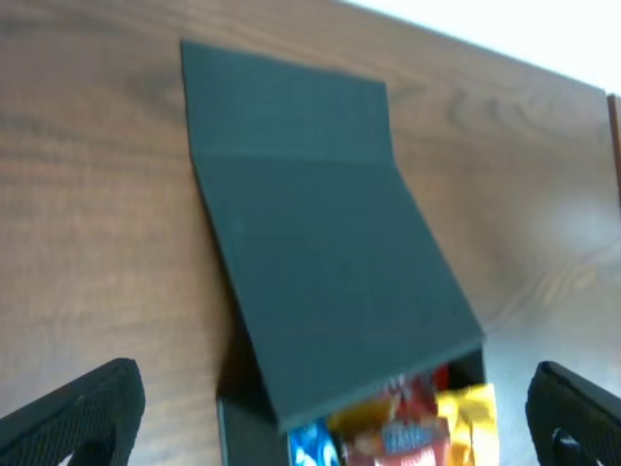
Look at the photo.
Which is the more distant of the surface at x=465, y=330 and the surface at x=237, y=192? Answer: The surface at x=465, y=330 is more distant.
Which is the more distant of the surface at x=260, y=171 and the surface at x=361, y=57? Answer: The surface at x=361, y=57 is more distant.
Which is the more distant of the surface at x=146, y=282 and the surface at x=610, y=417? Answer: The surface at x=146, y=282 is more distant.
From where this photo was taken, how far away is the surface at x=472, y=127? Answer: Around 49.6 cm.
Next, the distance between the surface at x=260, y=171 and the surface at x=237, y=192. Answer: Around 3.0 cm.
What distance separates the surface at x=472, y=127 from the surface at x=146, y=282? Answer: Just about 40.9 cm.
